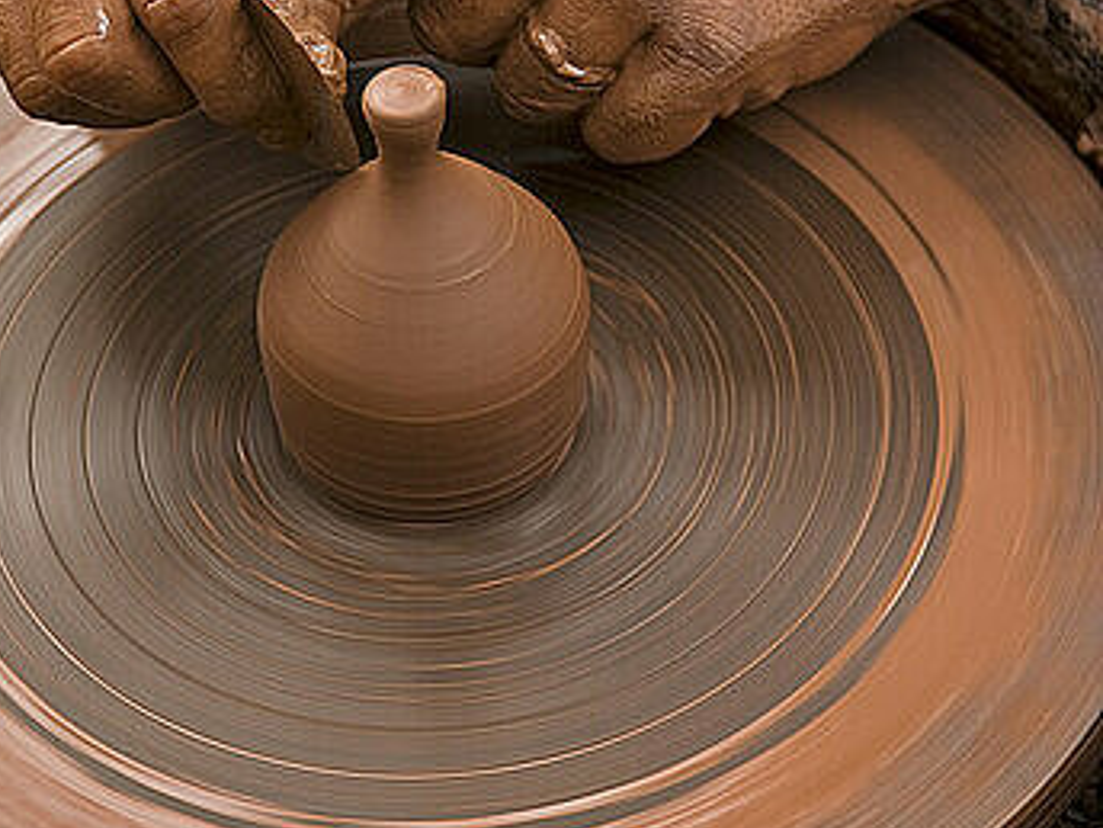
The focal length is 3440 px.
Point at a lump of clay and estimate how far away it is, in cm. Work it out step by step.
Position in the image: (424, 322)
Endpoints: (405, 65), (440, 515)
Size in the image = √((440 − 405)² + (515 − 65)²) = 451 px
True size ≈ 9.0 cm
Distance from the camera = focal length × true size ÷ size in the image = 3440 × 9.0 ÷ 451 = 68.6 cm
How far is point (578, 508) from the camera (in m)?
0.710
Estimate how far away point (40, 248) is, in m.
0.762
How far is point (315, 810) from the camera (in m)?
0.666
